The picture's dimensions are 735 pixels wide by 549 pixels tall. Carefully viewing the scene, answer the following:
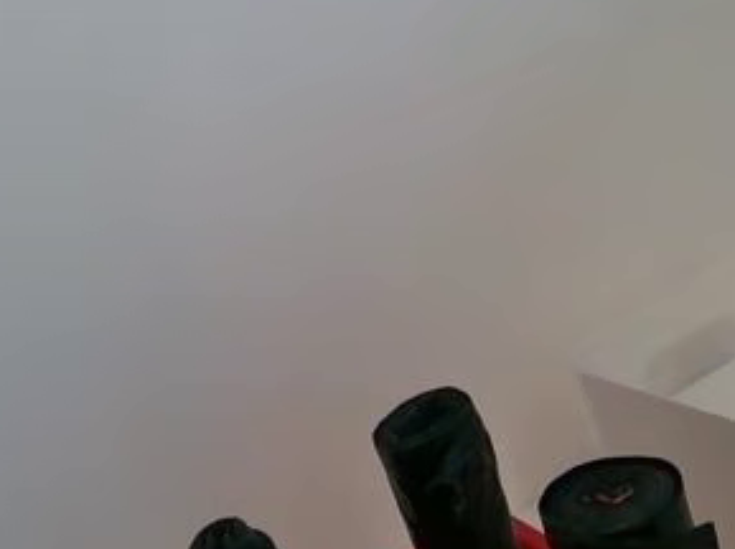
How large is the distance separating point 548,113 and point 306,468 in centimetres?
25.1

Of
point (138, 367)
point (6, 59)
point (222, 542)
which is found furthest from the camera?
point (138, 367)

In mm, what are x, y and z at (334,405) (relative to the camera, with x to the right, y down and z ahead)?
(-18, 73, 557)

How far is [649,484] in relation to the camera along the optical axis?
1.025 feet

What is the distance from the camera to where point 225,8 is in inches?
19.71

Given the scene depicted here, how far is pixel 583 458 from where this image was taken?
0.64 m

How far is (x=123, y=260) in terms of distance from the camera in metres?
0.49

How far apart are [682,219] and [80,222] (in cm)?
38.5

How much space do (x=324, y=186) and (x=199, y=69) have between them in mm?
88

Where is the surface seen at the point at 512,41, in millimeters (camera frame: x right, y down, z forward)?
(84, -133, 577)

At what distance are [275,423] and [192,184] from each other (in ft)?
0.45

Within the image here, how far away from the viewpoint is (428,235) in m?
0.57

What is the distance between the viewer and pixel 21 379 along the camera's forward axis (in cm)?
47.8

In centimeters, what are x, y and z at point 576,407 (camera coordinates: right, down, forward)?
(13.4, 8.6, 63.5)

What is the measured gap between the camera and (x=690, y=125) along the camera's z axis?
0.65 meters

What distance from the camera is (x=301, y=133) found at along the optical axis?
1.727 feet

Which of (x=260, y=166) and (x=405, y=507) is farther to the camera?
(x=260, y=166)

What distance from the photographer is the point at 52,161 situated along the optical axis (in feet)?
1.55

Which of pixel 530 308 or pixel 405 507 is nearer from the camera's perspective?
pixel 405 507

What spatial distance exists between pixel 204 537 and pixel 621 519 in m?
0.16

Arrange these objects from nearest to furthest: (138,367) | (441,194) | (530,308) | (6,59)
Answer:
(6,59) → (138,367) → (441,194) → (530,308)

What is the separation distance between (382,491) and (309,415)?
7.0cm

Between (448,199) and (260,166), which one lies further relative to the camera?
(448,199)
